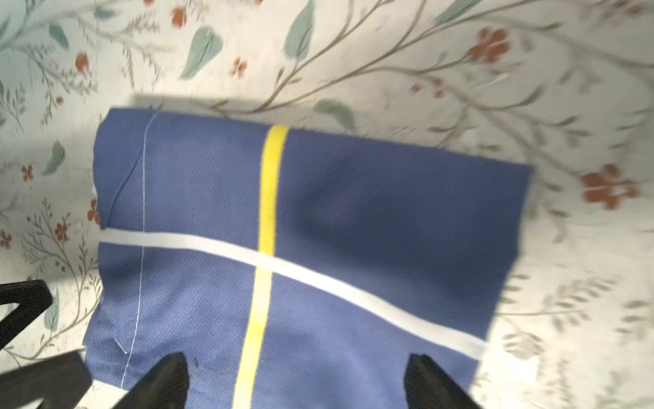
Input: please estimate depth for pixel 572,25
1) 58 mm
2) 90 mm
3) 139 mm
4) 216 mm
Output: 3) 139 mm
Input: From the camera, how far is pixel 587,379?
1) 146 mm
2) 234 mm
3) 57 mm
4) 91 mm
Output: 1) 146 mm
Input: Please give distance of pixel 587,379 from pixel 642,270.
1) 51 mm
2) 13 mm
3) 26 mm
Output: 1) 51 mm
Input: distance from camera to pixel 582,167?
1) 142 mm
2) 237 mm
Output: 1) 142 mm
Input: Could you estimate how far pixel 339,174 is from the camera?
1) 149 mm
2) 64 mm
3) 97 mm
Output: 1) 149 mm
